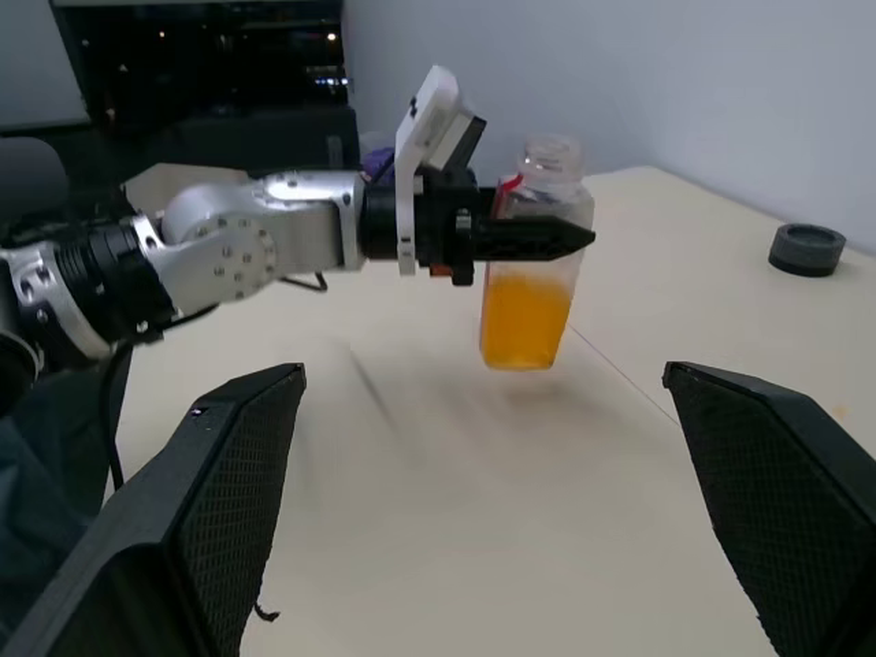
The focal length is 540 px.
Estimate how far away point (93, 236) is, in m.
0.27
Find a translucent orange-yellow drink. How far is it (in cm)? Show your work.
Pixel: (524, 318)
Edges: (481, 318), (564, 327)
Size in the image = √((564 − 481)² + (327 − 318)²) = 83 px
Real size ≈ 5.5 cm
Distance from the camera = focal length × real size / size in the image = 540 × 5.5 / 83 = 35.8 cm
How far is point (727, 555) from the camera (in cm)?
8.2
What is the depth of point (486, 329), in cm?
36.6
